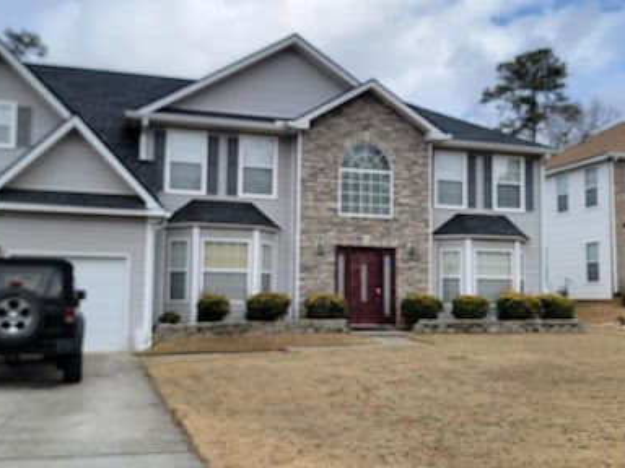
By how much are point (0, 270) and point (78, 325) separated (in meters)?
1.38

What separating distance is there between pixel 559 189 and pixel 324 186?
10648 mm

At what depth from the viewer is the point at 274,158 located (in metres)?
18.5

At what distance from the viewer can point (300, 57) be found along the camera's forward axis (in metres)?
19.5

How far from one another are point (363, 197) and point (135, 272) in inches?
259

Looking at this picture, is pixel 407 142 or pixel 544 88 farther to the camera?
pixel 544 88

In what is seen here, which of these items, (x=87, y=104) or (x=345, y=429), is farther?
(x=87, y=104)

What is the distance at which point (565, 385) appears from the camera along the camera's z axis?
9353mm

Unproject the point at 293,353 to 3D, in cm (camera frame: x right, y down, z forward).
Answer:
(-36, 226, 1342)

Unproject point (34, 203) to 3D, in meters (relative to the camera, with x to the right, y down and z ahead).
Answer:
(-5.66, -0.61, 14.33)

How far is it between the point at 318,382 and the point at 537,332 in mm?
9698

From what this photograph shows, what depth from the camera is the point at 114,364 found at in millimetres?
12463

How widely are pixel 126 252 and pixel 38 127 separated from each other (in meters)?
3.67

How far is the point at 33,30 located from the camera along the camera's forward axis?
103 ft

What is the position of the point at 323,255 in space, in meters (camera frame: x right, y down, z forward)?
(0.27, 0.56, 18.23)

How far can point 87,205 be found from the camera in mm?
14647

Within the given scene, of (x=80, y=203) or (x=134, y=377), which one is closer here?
(x=134, y=377)

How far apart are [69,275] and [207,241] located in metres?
6.76

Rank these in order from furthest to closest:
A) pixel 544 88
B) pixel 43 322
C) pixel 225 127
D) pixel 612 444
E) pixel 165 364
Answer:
pixel 544 88 → pixel 225 127 → pixel 165 364 → pixel 43 322 → pixel 612 444

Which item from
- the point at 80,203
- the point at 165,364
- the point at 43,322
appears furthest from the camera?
the point at 80,203

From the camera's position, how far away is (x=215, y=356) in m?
13.1

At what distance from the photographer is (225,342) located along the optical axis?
14.9 m

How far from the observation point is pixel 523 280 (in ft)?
65.1
